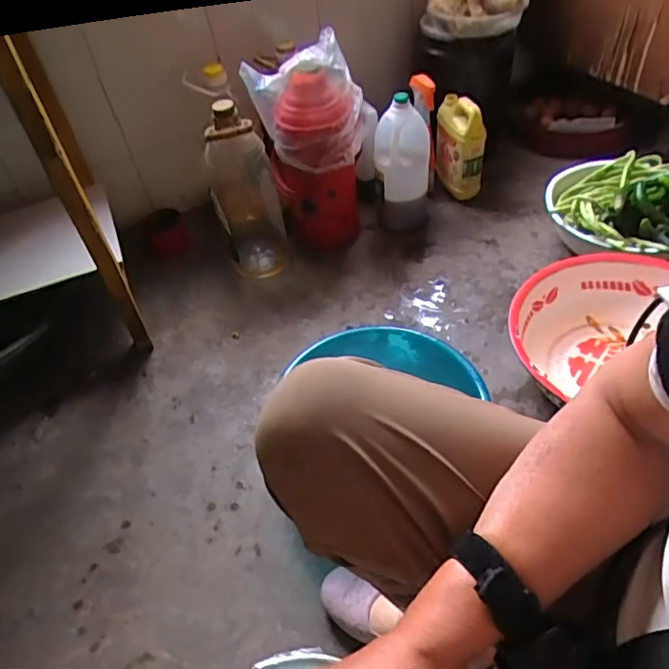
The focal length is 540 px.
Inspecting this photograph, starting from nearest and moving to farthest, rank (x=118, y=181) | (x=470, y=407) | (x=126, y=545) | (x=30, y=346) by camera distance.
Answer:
(x=470, y=407) < (x=126, y=545) < (x=30, y=346) < (x=118, y=181)

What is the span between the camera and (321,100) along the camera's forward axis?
3.523ft

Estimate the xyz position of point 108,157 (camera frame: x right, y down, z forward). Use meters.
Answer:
(-0.499, -0.392, 1.203)

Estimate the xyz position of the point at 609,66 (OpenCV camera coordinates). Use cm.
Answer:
(61.3, -59.6, 121.1)

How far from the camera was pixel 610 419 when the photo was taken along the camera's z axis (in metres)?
0.33

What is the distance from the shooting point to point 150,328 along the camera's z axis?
109.0 centimetres

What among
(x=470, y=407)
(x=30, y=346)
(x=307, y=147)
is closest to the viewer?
(x=470, y=407)

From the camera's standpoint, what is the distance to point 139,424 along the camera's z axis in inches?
37.57

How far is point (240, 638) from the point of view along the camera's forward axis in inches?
27.16

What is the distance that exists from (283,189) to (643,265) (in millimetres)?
712

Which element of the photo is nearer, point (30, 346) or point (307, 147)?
point (30, 346)

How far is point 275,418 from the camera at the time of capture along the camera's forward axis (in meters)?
0.39

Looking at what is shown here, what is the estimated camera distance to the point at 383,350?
3.098 ft

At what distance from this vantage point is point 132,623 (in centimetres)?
71.7

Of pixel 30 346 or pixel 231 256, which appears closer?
pixel 30 346

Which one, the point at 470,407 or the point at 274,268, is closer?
the point at 470,407

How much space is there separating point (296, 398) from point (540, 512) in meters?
0.17

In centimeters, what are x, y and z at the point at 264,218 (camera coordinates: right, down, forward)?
(-15.5, -25.9, 120.8)

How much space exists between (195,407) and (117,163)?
2.027ft

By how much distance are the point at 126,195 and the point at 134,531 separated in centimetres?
79.6

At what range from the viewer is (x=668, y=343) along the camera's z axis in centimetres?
29.1

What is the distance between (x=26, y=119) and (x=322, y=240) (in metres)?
0.65

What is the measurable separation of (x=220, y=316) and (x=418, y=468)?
79.1cm
